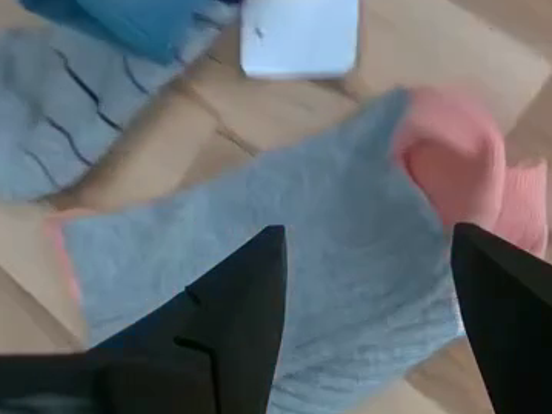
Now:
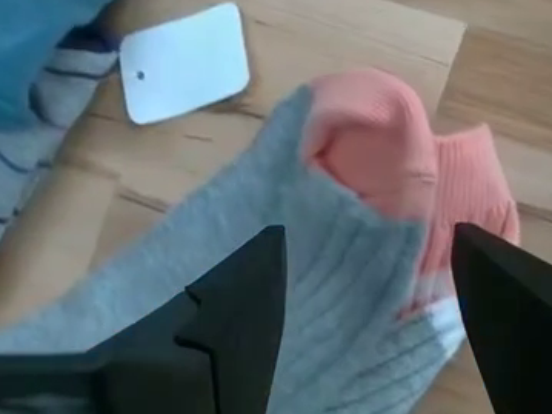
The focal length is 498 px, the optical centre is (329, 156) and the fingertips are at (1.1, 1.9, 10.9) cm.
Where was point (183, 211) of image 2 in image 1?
[272, 160]
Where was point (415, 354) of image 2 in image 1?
[435, 326]
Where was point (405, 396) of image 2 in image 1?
[418, 352]
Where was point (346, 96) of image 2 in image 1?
[438, 116]
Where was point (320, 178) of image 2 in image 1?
[400, 175]
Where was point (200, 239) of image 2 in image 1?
[282, 188]
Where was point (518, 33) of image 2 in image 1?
out of view
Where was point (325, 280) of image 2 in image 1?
[383, 256]
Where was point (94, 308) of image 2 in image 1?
[181, 218]
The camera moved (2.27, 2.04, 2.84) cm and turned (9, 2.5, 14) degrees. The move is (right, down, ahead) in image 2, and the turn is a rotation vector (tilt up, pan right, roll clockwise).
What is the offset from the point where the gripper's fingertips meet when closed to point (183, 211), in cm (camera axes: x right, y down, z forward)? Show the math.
Same point in image 1: (272, 160)
Lens distortion: small
Corrected for the turn = (272, 160) rotated by (-9, -2.5, -14) degrees = (261, 255)
Parallax in x = 261 - 183 = 78 px
Pixels from centre = 261 - 329 = -68 px
Depth = (focal length * move right - pixels from centre * move ahead) / parallax = (498 * 2.27 - (-68) * 2.84) / 78 = (1130.46 - (-193.12)) / 78 = 1323.58 / 78 = 17.0 cm
Right of the camera = (x - centre x) * depth / focal length = (183 - 329) * 17.0 / 498 = -5.0 cm
Down from the camera = (y - centre y) * depth / focal length = (211 - 156) * 17.0 / 498 = 1.9 cm
From the fingertips = (right, down, depth) - fingertips = (-5.0, 1.9, 17.0) - (1.1, 1.9, 10.9) = (-6.1, 0.0, 6.1) cm
Between the fingers? no
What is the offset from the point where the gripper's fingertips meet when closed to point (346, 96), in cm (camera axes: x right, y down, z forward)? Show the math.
Same point in image 1: (438, 116)
Lens distortion: small
Corrected for the turn = (438, 116) rotated by (-9, -2.5, -14) degrees = (412, 171)
Parallax in y = 171 - 96 = 75 px
Pixels from centre = 171 - 156 = 15 px
Depth = (focal length * move down - pixels from centre * move ahead) / parallax = (498 * 2.04 - 15 * 2.84) / 75 = (1015.92 - 42.6) / 75 = 973.32 / 75 = 13.0 cm
Right of the camera = (x - centre x) * depth / focal length = (346 - 329) * 13.0 / 498 = 0.4 cm
Down from the camera = (y - centre y) * depth / focal length = (96 - 156) * 13.0 / 498 = -1.6 cm
From the fingertips = (right, down, depth) - fingertips = (0.4, -1.6, 13.0) - (1.1, 1.9, 10.9) = (-0.7, -3.5, 2.1) cm
Between the fingers? no
